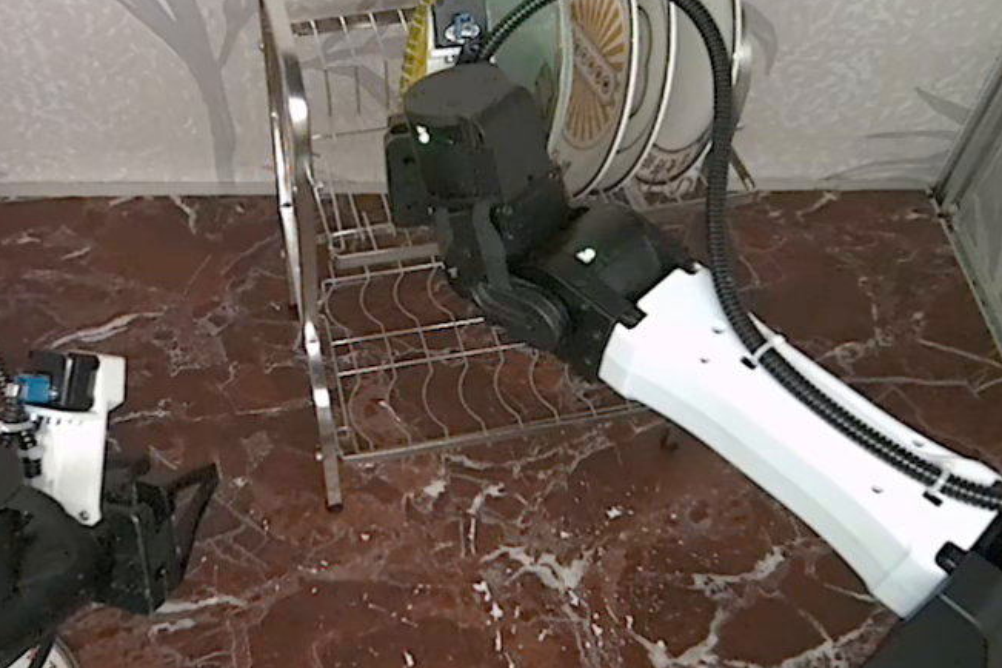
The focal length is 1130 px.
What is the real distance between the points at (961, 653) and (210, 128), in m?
0.916
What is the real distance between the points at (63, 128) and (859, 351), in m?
0.849
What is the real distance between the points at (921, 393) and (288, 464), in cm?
60.7
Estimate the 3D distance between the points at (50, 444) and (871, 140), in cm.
100.2
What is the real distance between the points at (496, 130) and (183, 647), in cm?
55.1
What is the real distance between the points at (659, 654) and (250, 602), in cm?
33.5
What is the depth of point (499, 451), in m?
1.039
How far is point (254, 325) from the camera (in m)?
1.125
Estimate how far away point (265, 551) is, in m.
0.969
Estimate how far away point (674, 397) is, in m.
0.553
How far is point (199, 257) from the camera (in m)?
1.185
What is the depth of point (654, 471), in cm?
103.3
